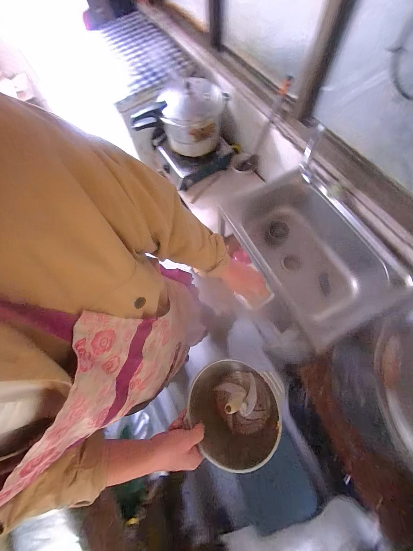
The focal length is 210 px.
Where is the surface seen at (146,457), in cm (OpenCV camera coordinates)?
(-10.8, 32.6, 37.8)

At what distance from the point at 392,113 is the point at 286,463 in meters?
1.417

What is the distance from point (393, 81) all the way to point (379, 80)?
0.139 feet

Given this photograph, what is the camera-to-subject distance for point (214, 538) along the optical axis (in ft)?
2.859

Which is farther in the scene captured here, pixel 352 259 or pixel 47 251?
pixel 352 259

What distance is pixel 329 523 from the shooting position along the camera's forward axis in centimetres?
76.5

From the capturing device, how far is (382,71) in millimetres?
618

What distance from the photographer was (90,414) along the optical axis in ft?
0.740

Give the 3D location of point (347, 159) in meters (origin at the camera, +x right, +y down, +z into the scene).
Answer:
(0.551, -0.453, 0.824)

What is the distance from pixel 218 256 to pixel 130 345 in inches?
10.82

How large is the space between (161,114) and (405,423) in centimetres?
141.9

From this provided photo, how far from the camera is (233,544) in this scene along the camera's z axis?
829 mm

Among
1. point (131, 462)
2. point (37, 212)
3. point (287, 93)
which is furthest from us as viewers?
point (287, 93)

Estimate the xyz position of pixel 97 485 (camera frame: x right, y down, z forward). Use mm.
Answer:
(-179, 346, 347)

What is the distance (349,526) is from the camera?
2.431ft

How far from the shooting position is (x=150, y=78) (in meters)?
1.089

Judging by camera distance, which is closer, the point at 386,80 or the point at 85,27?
the point at 386,80

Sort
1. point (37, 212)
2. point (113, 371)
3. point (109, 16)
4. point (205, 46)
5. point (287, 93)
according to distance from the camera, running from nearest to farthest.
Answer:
point (37, 212) → point (113, 371) → point (287, 93) → point (205, 46) → point (109, 16)

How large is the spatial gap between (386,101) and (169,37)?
124.9 centimetres

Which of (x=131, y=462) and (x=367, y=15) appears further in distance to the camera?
(x=367, y=15)

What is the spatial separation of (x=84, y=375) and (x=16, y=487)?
0.104 m

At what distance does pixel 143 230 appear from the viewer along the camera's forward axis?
0.872 ft

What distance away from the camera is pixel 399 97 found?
60.2cm
